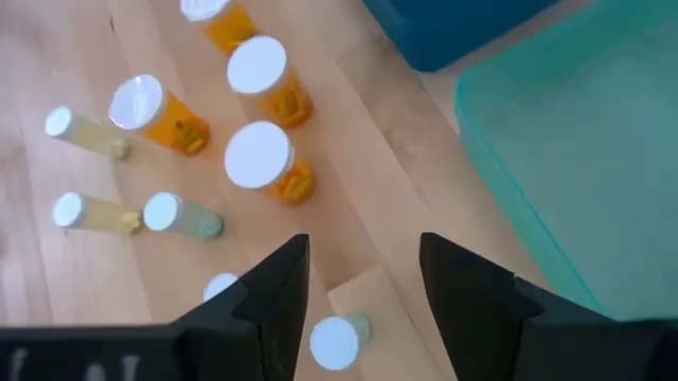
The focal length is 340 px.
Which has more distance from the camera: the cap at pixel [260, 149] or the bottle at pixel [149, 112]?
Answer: bottle
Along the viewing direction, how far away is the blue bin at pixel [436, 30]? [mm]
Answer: 214
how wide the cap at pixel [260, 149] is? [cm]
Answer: 4.2
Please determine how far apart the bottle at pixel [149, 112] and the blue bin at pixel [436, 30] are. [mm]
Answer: 201
